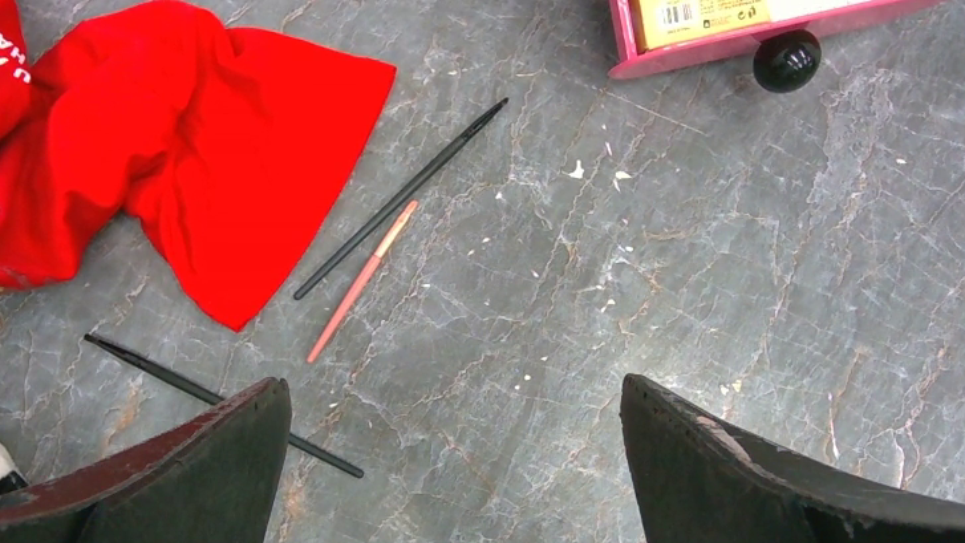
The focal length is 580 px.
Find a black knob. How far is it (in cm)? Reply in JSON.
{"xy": [789, 56], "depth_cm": 28.2}
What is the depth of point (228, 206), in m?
0.312
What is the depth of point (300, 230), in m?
0.311
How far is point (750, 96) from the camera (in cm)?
32.8
